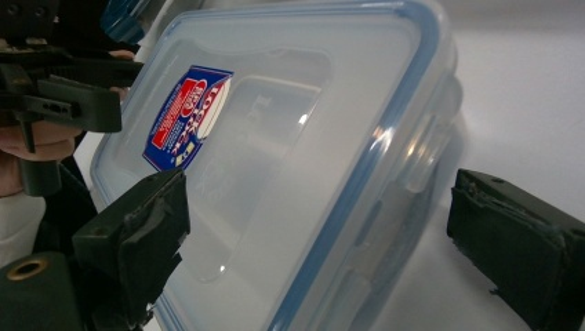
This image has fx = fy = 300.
Along the camera's viewing axis, the spot at pixel (402, 299) is 120 millimetres out.
The spot at pixel (454, 22) is at a depth of 146 millimetres.
From the viewpoint of this photo, the spot at pixel (515, 290) is 71 millimetres away.
The range from the camera to the spot at pixel (527, 95) is 116 millimetres.
The 3D distance between the spot at pixel (454, 22) and the spot at pixel (472, 269) comes to 116 millimetres.
